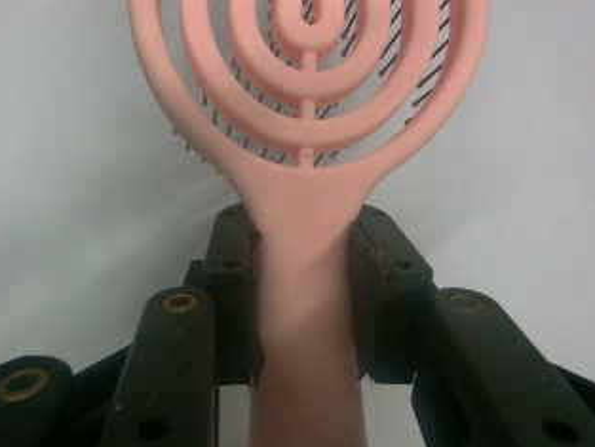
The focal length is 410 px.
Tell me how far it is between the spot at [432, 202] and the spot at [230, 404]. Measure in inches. Estimated: 3.7 in.
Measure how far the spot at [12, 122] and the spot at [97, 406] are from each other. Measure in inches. It comes to 5.0 in.
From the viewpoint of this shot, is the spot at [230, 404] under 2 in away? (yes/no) no
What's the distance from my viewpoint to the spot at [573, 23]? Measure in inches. The spot at [573, 23] sits about 6.6 in away.
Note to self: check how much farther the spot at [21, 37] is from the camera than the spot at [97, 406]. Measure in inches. The spot at [21, 37] is 3.5 in farther back.
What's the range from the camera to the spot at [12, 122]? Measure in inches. 5.6 in, roughly.
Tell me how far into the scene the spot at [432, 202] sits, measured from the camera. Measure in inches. I'd estimate 5.8 in.
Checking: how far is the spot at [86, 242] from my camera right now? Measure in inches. Its depth is about 5.3 in.
